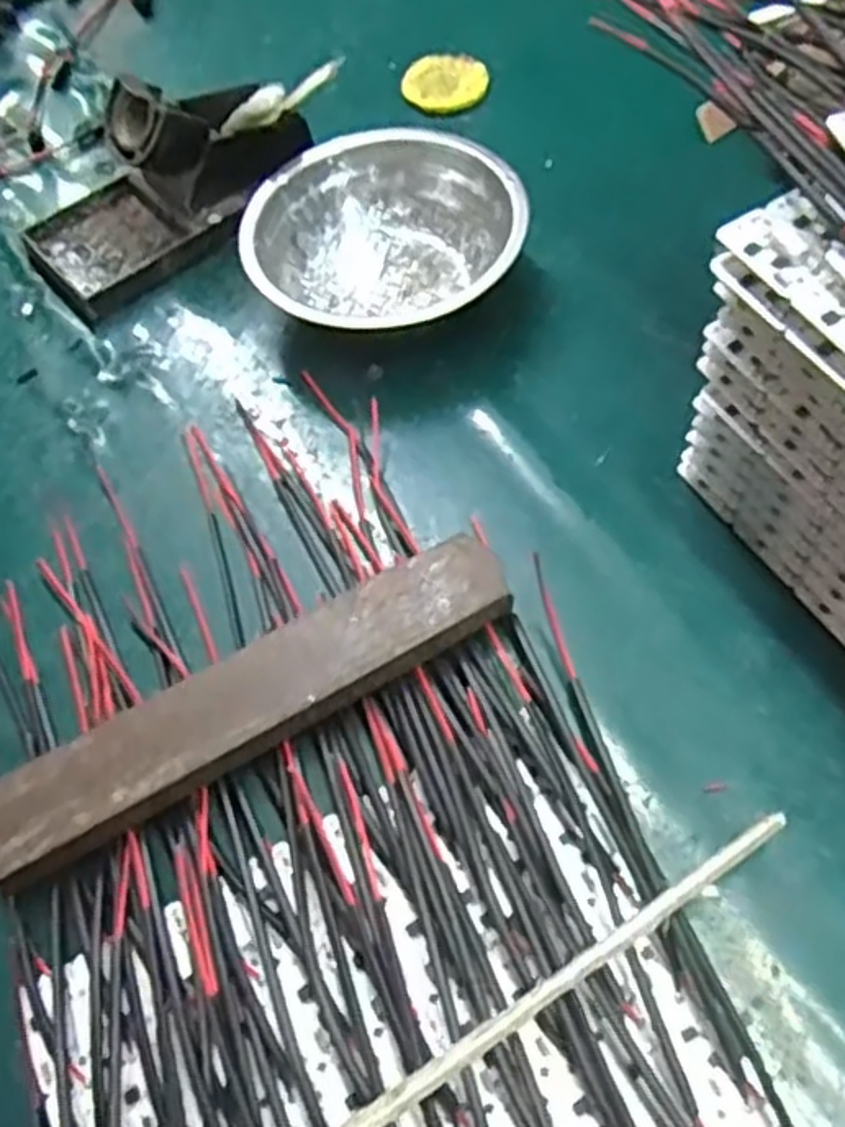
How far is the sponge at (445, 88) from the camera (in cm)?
55.0
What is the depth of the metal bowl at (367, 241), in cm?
47.0
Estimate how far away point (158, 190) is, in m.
0.456
